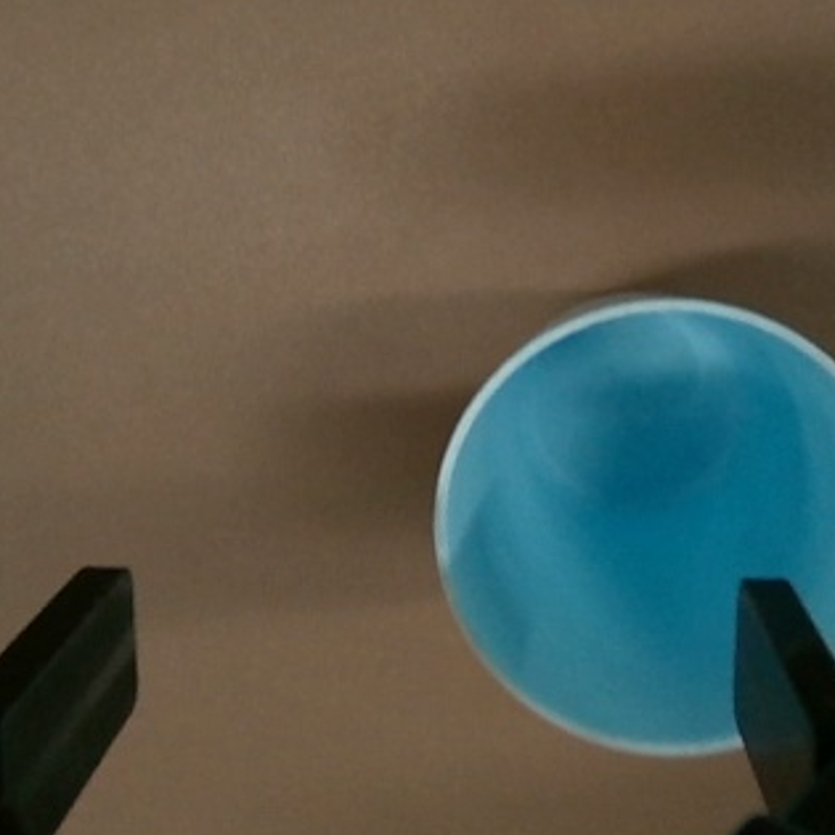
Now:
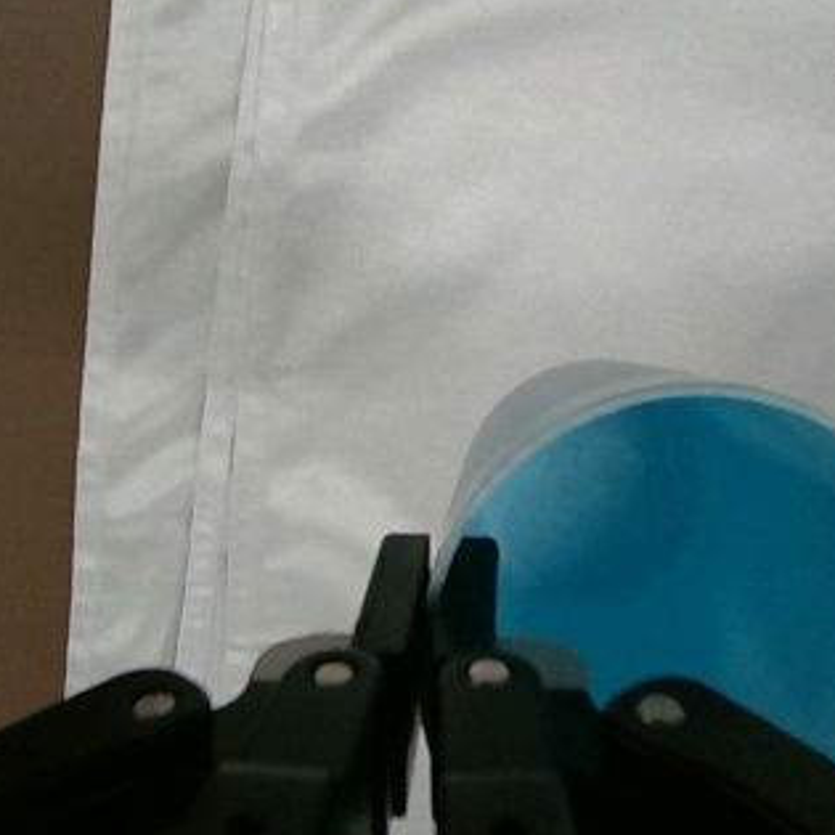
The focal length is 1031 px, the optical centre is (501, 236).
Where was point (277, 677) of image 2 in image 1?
on the gripper
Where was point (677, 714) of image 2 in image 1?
on the gripper
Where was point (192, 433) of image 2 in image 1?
out of view
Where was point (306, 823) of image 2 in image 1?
on the gripper
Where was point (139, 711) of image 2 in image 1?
on the gripper
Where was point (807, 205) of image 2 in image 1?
out of view
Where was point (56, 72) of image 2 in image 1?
out of view
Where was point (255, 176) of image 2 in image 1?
out of view
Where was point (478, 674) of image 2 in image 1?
on the gripper
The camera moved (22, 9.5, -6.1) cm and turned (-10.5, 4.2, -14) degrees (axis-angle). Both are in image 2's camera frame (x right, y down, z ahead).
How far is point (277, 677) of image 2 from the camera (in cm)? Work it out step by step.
Match in image 1: it moves with the camera, so can't triangulate
Depth ~ 12.1 cm
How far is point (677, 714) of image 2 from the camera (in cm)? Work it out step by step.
Match in image 1: it moves with the camera, so can't triangulate
Depth ~ 10.8 cm
